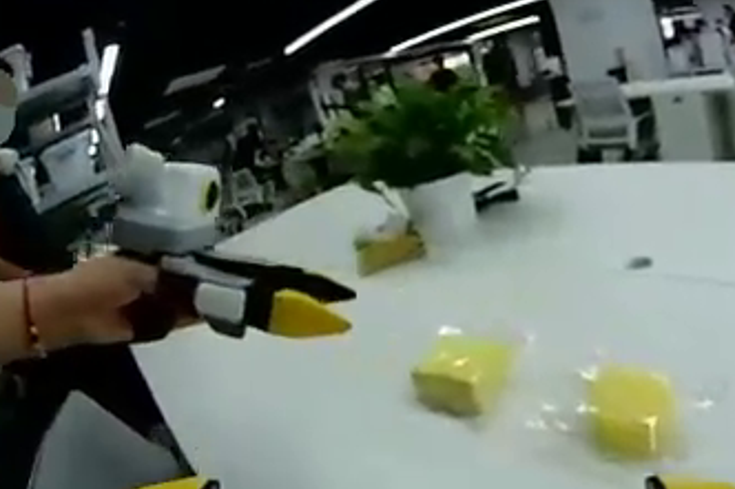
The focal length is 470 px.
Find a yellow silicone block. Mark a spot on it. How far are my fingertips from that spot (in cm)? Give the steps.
Where the fingertips would meet: at (470, 470), depth ≈ 12.8 cm
Yellow silicone block: at (459, 381), depth ≈ 44.0 cm
Forward = object depth - fingertip depth = 44.0 - 12.8 = 31.2 cm
Right of the fingertips ≈ 1.6 cm
Down from the fingertips ≈ 4.2 cm
Distance = √(forward² + right² + down²) = √(31.2² + 1.6² + 4.2²) = 31.5 cm
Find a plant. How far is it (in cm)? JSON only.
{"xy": [415, 133], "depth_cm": 86.4}
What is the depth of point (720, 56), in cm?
421.4
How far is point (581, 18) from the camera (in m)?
4.903
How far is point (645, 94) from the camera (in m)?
2.871
